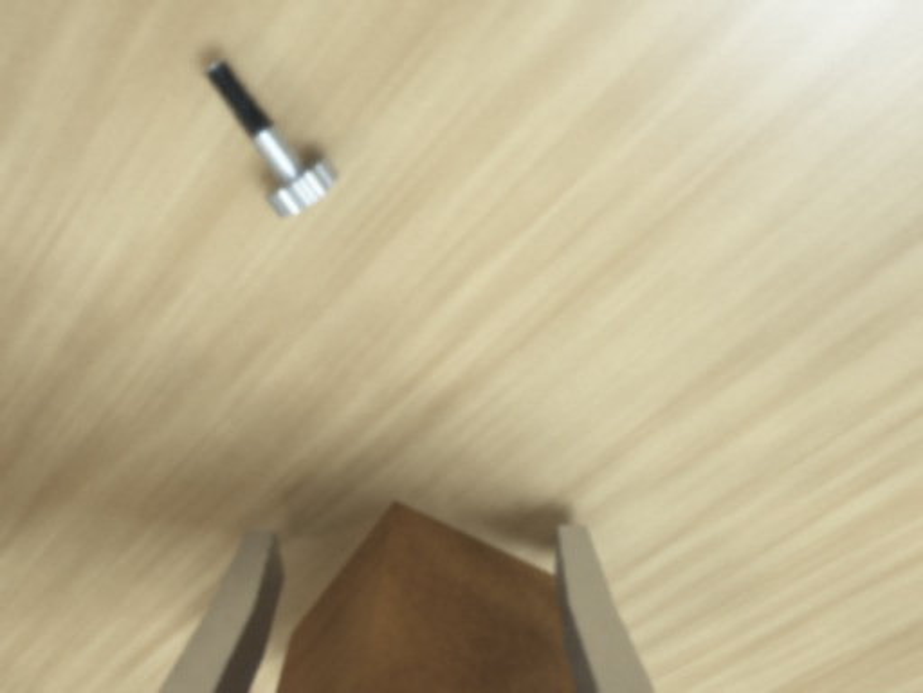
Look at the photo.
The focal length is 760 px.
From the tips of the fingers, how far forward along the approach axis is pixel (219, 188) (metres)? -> ~0.006 m
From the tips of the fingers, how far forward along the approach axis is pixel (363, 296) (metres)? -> ~0.005 m
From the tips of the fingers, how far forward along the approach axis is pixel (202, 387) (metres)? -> ~0.007 m
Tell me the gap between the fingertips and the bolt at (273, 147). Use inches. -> ~2.9 in
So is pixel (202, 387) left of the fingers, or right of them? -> left
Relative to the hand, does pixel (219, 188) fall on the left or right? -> left
